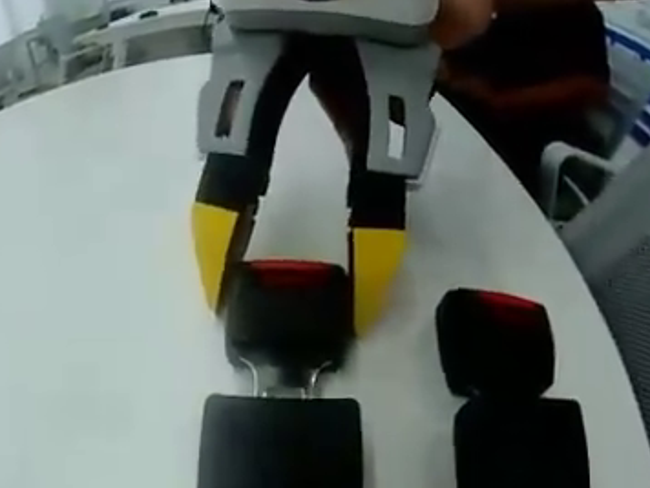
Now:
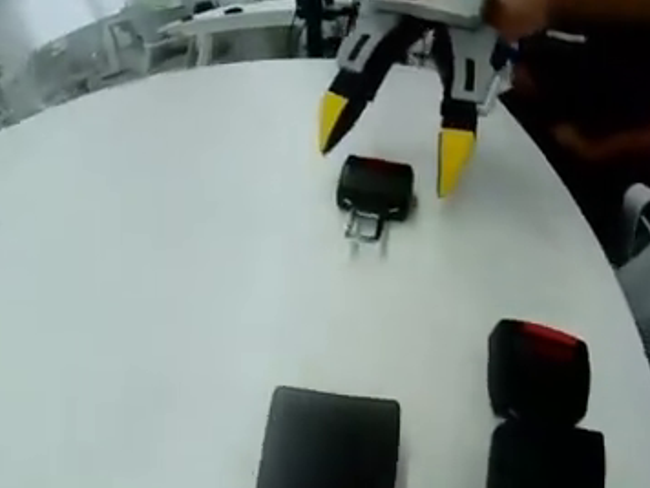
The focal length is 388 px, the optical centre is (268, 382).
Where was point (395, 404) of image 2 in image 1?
[352, 403]
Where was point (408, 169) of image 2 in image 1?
moved
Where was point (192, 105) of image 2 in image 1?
[104, 110]
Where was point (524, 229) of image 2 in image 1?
[459, 201]
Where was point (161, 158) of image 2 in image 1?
[73, 166]
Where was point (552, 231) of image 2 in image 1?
[487, 200]
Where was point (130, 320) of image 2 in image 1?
[49, 343]
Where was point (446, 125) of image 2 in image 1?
moved
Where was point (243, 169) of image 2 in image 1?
[158, 168]
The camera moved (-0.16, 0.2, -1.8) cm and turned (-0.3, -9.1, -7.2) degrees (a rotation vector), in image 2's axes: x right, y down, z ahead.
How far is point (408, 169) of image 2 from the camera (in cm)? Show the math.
In image 1: it moved, so can't triangulate
Estimated depth ≈ 22.6 cm
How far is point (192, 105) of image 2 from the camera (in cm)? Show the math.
In image 1: (104, 110)
Lens distortion: too large to triangulate
Estimated depth ≈ 38.5 cm
